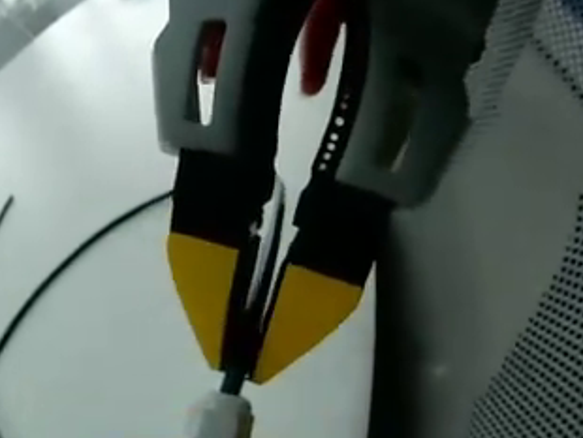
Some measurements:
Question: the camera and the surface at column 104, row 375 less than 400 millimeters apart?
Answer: Yes.

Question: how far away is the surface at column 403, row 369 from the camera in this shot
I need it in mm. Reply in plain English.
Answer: Looking through the camera, the surface at column 403, row 369 is about 221 millimeters away.

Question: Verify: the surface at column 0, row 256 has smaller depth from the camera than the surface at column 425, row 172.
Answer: No.

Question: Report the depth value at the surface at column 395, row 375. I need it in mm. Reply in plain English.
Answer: Seen from the camera, the surface at column 395, row 375 lies at a depth of 222 millimeters.

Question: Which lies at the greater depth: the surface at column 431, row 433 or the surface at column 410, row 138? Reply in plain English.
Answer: Looking at the surface at column 431, row 433 and the surface at column 410, row 138, the one further back is the surface at column 431, row 433.

